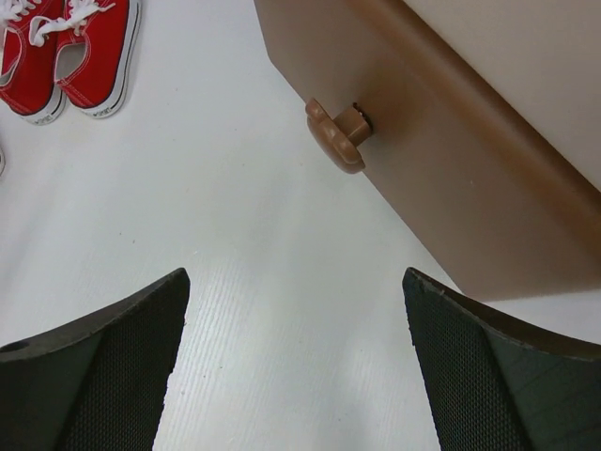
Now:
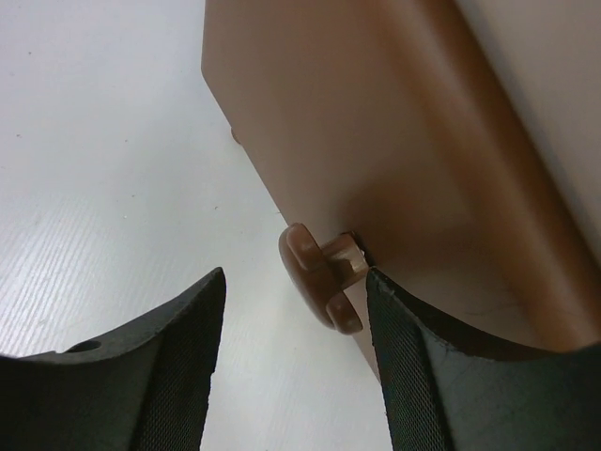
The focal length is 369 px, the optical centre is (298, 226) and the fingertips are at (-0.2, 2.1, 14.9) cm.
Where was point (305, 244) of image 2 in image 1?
[314, 109]
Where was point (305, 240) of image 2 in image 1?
[314, 106]
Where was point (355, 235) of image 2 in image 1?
[357, 106]
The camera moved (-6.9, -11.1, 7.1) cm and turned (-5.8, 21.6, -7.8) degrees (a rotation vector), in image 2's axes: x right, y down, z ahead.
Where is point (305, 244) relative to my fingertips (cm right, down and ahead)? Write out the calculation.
In image 1: (314, 109)
Lens distortion: small
With the camera's turn undone = (314, 109) rotated by (5.8, -21.6, 7.8) degrees = (189, 53)
Disparity in y = 53 − 244 = -191 px
Pixels from centre = 53 − 226 = -173 px
Depth = (focal length × move down − pixels from centre × move ahead) ÷ disparity = (369 × (-11.1) − (-173) × 7.1) ÷ (-191) = (-4095.9 − (-1228.3)) ÷ (-191) = -2867.6 ÷ (-191) = 15.0 cm
Right of the camera = (x − centre x) × depth ÷ focal length = (305 − 298) × 15.0 ÷ 369 = 0.3 cm
Down from the camera = (y − centre y) × depth ÷ focal length = (244 − 226) × 15.0 ÷ 369 = 0.7 cm
From the fingertips = (right, down, depth) − fingertips = (0.3, 0.7, 15.0) − (-0.2, 2.1, 14.9) = (0.5, -1.4, 0.1) cm
Between the fingers? maybe
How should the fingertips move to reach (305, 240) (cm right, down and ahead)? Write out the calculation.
In image 1: (314, 106)
Lens distortion: small
With the camera's turn undone = (314, 106) rotated by (5.8, -21.6, 7.8) degrees = (189, 49)
Disparity in y = 49 − 240 = -191 px
Pixels from centre = 49 − 226 = -177 px
Depth = (focal length × move down − pixels from centre × move ahead) ÷ disparity = (369 × (-11.1) − (-177) × 7.1) ÷ (-191) = (-4095.9 − (-1256.7)) ÷ (-191) = -2839.2 ÷ (-191) = 14.9 cm
Right of the camera = (x − centre x) × depth ÷ focal length = (305 − 298) × 14.9 ÷ 369 = 0.3 cm
Down from the camera = (y − centre y) × depth ÷ focal length = (240 − 226) × 14.9 ÷ 369 = 0.6 cm
From the fingertips = (right, down, depth) − fingertips = (0.3, 0.6, 14.9) − (-0.2, 2.1, 14.9) = (0.5, -1.5, 0.0) cm
Between the fingers? maybe
